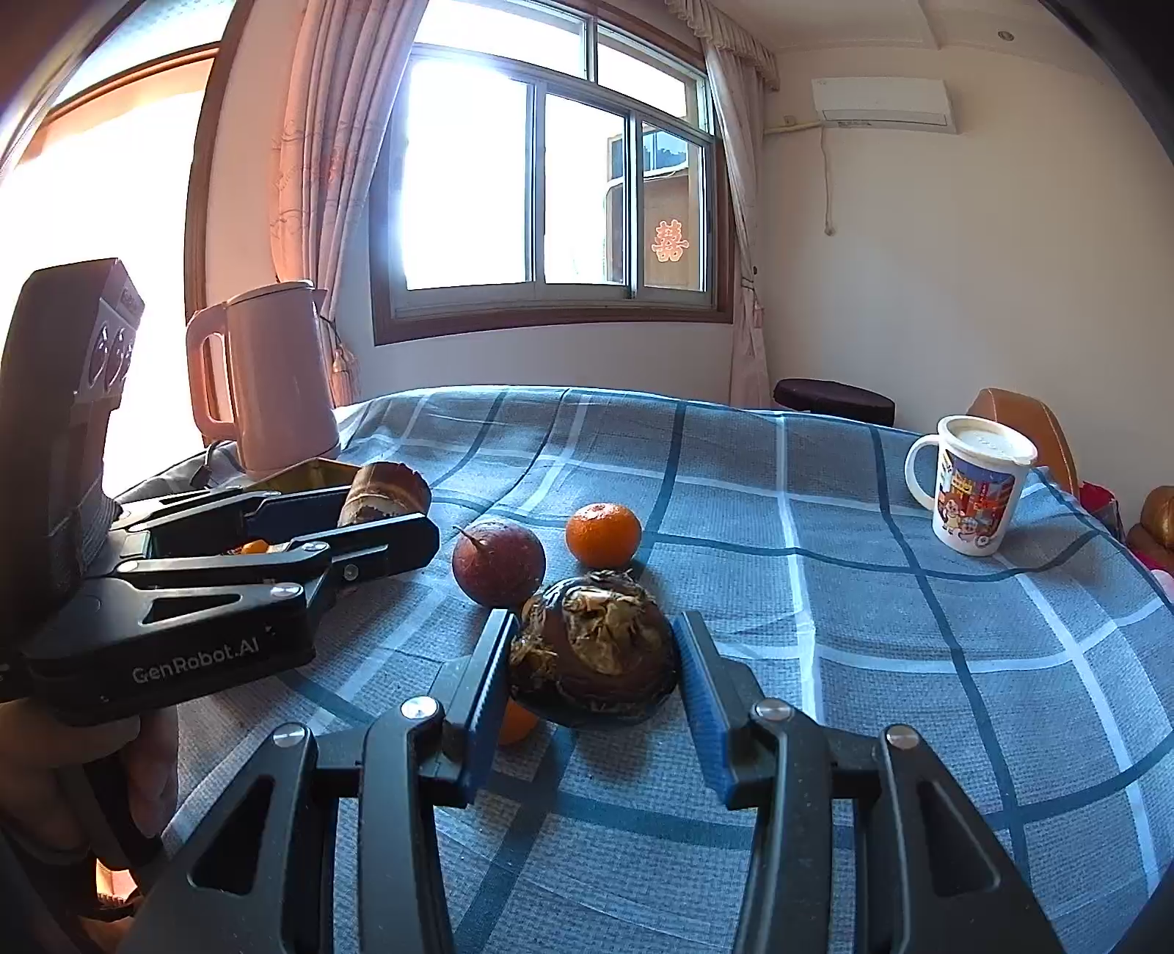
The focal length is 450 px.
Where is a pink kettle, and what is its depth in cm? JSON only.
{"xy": [272, 382], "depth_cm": 41.1}
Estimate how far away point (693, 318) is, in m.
2.023
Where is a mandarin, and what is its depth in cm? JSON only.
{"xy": [604, 535], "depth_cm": 27.5}
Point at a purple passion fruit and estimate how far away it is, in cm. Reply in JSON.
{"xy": [499, 563], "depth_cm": 22.7}
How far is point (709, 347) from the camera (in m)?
2.183
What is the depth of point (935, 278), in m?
1.538
